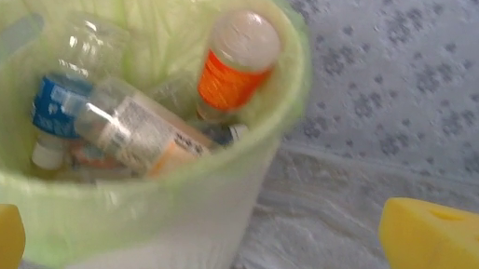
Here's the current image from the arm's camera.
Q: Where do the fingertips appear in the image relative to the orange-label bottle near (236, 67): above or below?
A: below
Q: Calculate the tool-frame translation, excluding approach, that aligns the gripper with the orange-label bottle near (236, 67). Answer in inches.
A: 1.1 in right, then 1.4 in down
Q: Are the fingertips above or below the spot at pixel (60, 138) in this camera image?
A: below
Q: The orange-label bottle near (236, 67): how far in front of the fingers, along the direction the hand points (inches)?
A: 7.2 in
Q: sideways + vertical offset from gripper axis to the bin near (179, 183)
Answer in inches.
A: 0.4 in left, then 2.0 in down
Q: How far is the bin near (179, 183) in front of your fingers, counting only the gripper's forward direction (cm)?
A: 7.3 cm
